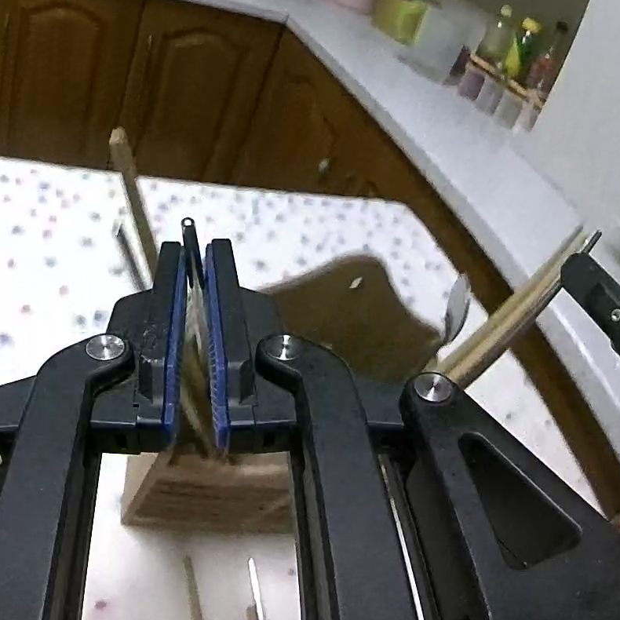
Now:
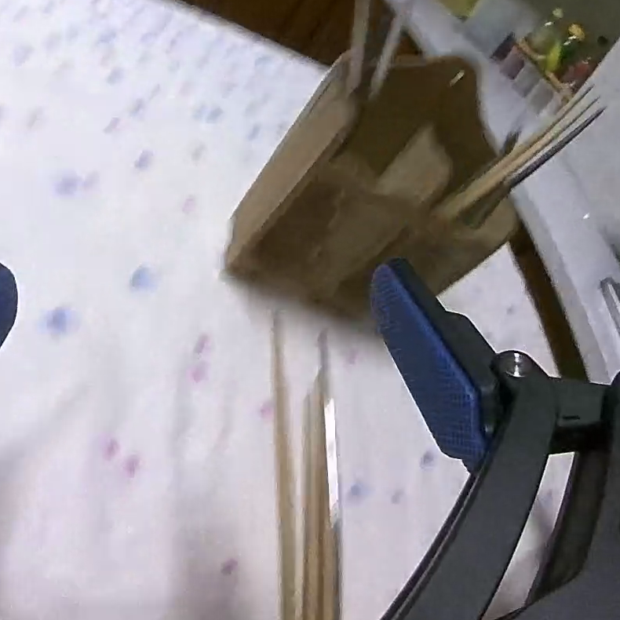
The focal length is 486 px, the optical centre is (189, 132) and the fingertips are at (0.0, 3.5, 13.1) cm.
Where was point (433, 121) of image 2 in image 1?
[333, 334]
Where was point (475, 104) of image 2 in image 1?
[389, 301]
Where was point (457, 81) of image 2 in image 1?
[358, 284]
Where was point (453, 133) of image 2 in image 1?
[365, 336]
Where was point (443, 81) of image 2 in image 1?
[340, 286]
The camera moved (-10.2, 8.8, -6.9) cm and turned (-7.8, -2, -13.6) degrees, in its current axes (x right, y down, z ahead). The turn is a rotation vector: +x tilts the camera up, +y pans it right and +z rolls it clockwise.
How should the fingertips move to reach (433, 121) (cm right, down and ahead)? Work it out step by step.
In image 1: (333, 334)
Lens distortion: too large to triangulate
Depth: about 28.5 cm
Right of the camera: about 15.8 cm
Down from the camera: about -0.7 cm
From the fingertips = (right, down, depth) - fingertips = (15.8, -0.7, 28.5) - (0.0, 3.5, 13.1) = (15.8, -4.2, 15.4) cm
Would closing now pinch that exact spot? no
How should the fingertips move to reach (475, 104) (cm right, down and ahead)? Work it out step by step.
In image 1: (389, 301)
Lens distortion: too large to triangulate
Depth: about 27.4 cm
Right of the camera: about 18.5 cm
Down from the camera: about -1.8 cm
From the fingertips = (right, down, depth) - fingertips = (18.5, -1.8, 27.4) - (0.0, 3.5, 13.1) = (18.5, -5.3, 14.3) cm
Would closing now pinch that exact spot? no
